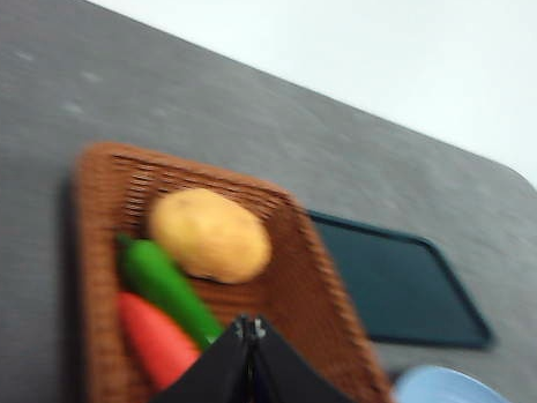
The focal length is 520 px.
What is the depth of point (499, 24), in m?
0.852
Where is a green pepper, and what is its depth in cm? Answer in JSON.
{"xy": [168, 284], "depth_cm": 34.3}
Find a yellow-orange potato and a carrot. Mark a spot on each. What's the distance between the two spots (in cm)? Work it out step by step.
Yellow-orange potato: at (209, 236), depth ≈ 36.5 cm
Carrot: at (156, 341), depth ≈ 31.3 cm
Gap in the image plane ≈ 6.8 cm
Depth gap = 36.5 - 31.3 = 5.2 cm
Total distance = √(gap in the image plane² + depth gap²) = √(6.8² + 5.2²) = 8.6 cm
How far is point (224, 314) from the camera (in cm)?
39.2
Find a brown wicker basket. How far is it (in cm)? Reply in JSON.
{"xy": [97, 296], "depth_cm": 27.8}
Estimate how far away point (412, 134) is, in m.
0.964
